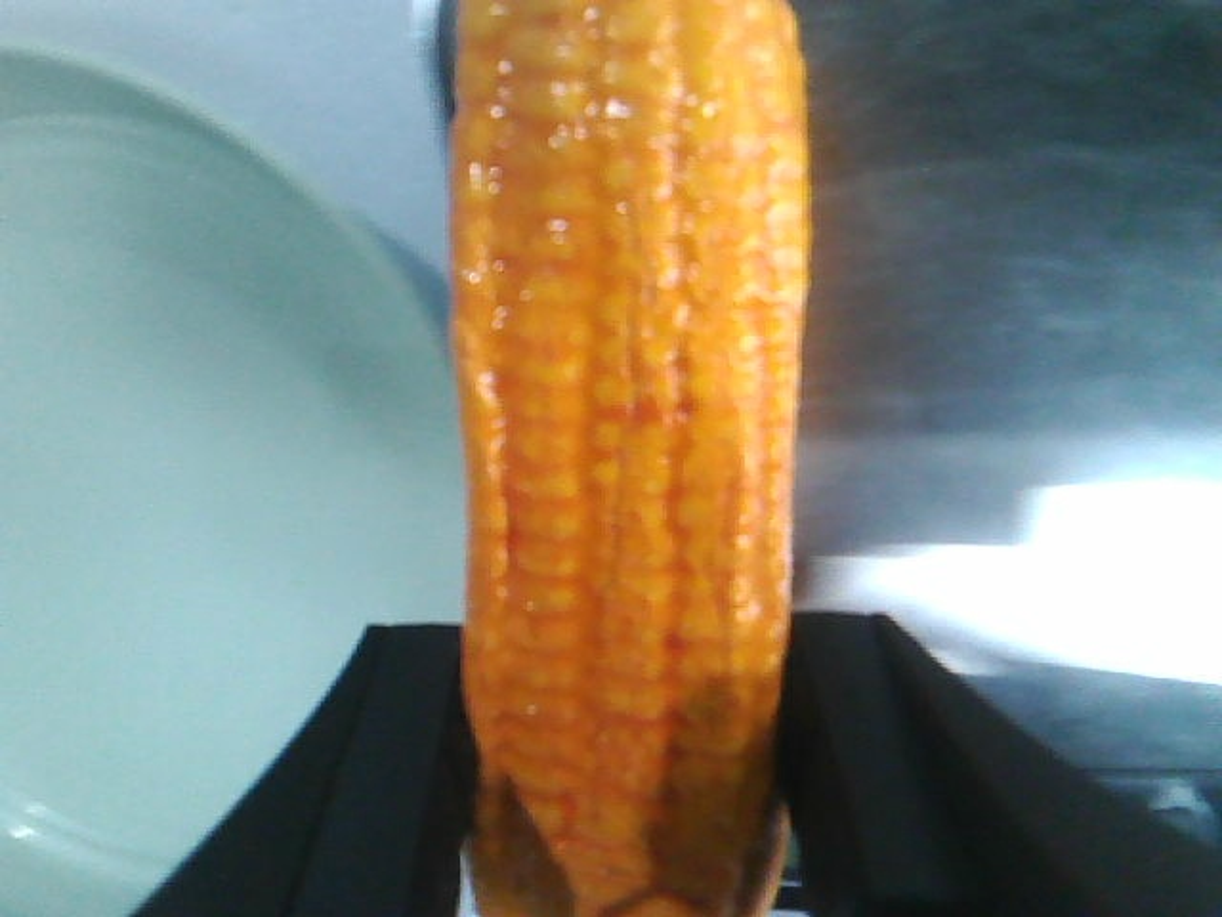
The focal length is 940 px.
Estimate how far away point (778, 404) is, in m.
0.103
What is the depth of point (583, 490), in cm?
10.0
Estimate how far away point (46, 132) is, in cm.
19.1
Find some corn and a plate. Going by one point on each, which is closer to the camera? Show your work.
Corn: at (634, 211), depth ≈ 9.5 cm
Plate: at (231, 457), depth ≈ 20.5 cm
Depths: 9.5 < 20.5
Answer: corn
